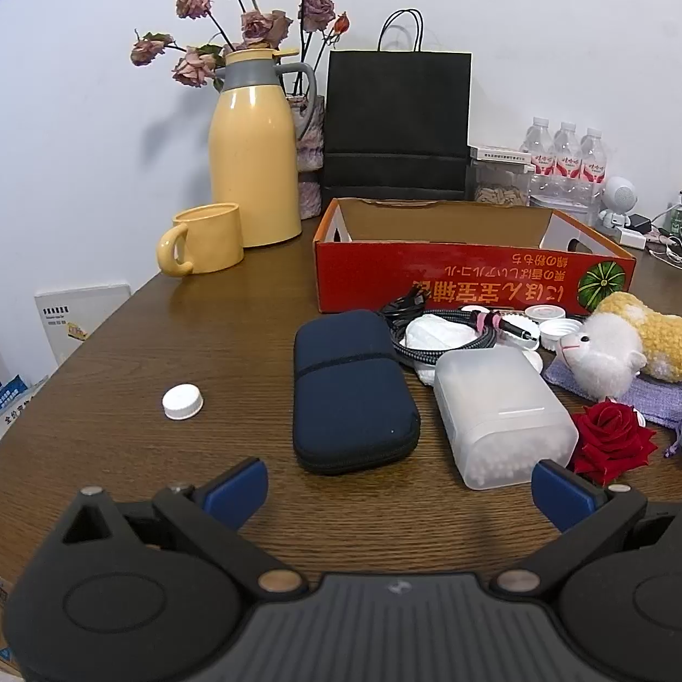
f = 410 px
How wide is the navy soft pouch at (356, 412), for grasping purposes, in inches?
2.7 inches
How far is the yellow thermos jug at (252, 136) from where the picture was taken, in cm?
48.2 centimetres
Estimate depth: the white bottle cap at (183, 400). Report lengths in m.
0.255 metres
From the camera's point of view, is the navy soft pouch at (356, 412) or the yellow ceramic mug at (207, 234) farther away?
the yellow ceramic mug
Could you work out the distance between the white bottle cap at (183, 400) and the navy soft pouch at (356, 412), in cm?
13.0 centimetres
